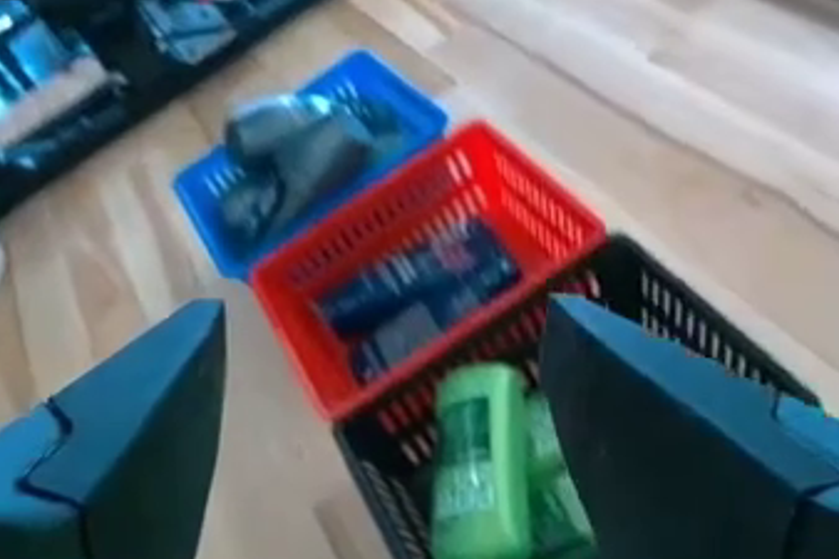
Operator: How far away along the pointing direction is the green bottle at <480, 485> from the gripper fingertips?
Robot: 0.150 meters
Operator: For alignment with the black basket at <385, 433>, how much vertical motion in the tool frame does the gripper need?
Robot: down 0.164 meters
Operator: What horizontal-and-vertical displacement aligns the gripper with the green bottle at <480, 485>?
Robot: right 0.048 meters, down 0.148 meters
Operator: Give me the depth of the black basket at <385, 433>.
Robot: 0.358 meters
Operator: Approach-axis distance from fingertips to the blue basket at <358, 75>, please.
Robot: 0.424 meters
